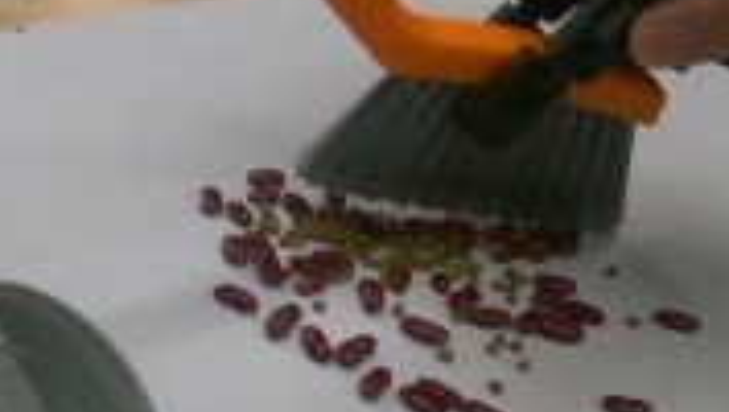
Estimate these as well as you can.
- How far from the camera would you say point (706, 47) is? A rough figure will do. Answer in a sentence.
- That's 11 inches.
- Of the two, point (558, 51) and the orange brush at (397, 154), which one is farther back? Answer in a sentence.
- The orange brush at (397, 154) is further away.
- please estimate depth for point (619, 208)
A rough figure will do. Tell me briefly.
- Around 16 inches.
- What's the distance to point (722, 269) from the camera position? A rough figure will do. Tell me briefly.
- Close to 15 inches.
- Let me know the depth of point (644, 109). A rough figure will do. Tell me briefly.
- Somewhere near 14 inches.
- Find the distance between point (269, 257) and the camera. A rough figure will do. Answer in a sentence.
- That's 13 inches.
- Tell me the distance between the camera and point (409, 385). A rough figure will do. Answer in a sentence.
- I'd estimate 11 inches.
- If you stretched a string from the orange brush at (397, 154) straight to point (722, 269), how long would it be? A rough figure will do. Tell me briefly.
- Around 6 inches, point to point.
